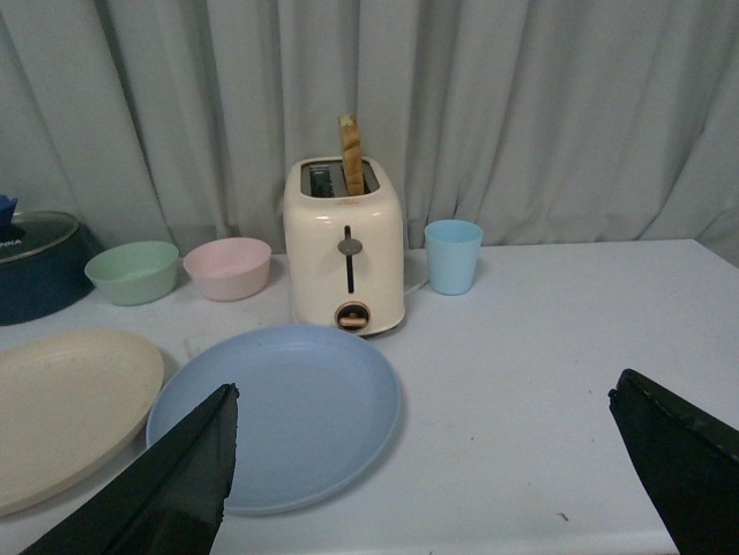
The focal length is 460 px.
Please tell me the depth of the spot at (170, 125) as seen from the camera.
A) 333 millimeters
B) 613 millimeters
B) 613 millimeters
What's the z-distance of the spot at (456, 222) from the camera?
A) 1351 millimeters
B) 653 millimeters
B) 653 millimeters
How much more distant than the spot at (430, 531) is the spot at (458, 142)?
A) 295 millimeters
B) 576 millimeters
A) 295 millimeters
